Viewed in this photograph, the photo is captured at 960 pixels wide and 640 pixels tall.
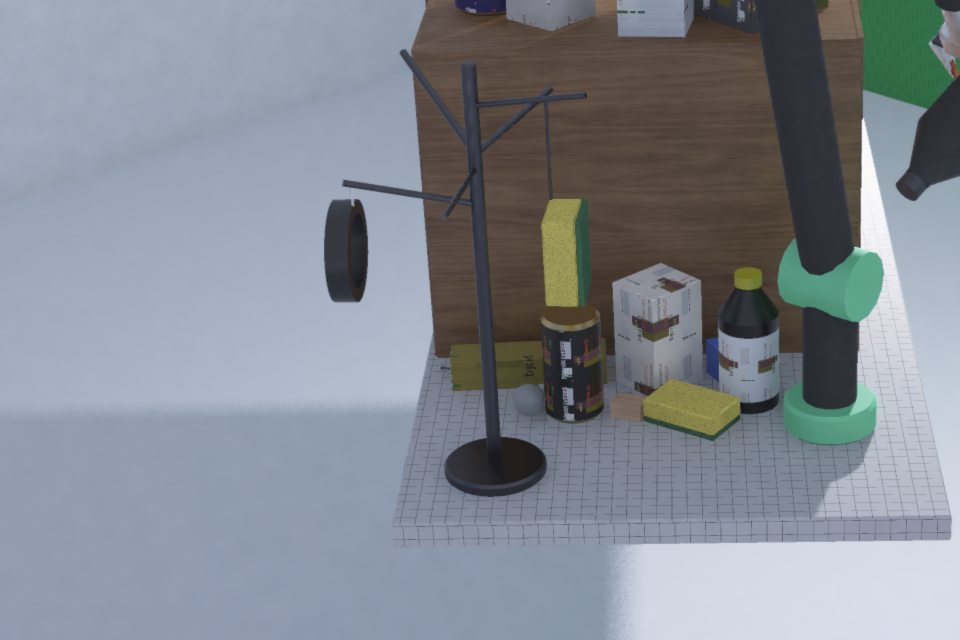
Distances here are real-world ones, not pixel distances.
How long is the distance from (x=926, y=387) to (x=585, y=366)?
2.17m

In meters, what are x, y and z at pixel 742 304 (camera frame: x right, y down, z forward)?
(0.287, -0.017, 2.406)

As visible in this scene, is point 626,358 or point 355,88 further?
point 355,88

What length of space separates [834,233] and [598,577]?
1.72 metres

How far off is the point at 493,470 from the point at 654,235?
14.36 inches

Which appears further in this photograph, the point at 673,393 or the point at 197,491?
the point at 197,491

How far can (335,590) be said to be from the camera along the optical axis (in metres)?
3.91

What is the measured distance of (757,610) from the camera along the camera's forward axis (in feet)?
12.37

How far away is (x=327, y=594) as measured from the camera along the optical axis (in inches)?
153.51

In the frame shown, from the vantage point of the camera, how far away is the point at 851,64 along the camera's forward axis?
2414mm

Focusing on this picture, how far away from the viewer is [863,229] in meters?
2.88

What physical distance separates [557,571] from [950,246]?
1589mm

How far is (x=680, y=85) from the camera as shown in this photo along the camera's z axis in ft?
8.01

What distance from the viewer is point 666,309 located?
245.5 cm

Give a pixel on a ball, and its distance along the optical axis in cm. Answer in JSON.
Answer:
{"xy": [528, 399], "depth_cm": 245.8}

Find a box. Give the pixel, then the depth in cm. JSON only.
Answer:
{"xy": [657, 328], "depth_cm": 245.6}

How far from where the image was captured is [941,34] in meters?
2.45

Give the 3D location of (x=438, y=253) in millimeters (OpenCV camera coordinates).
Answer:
(-48, -77, 2561)

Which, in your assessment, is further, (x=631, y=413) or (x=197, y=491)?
(x=197, y=491)
